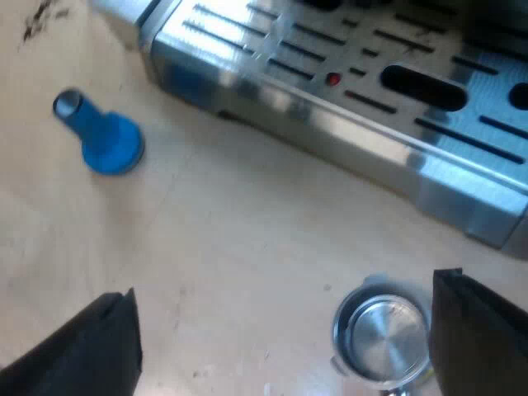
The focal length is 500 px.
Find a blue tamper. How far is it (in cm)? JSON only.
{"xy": [103, 140], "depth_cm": 39.1}
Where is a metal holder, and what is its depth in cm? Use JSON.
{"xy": [382, 334], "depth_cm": 31.2}
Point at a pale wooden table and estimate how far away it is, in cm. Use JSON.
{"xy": [231, 239], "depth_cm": 37.3}
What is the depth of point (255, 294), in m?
0.35
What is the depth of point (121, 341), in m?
0.10
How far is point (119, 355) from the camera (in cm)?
9.7
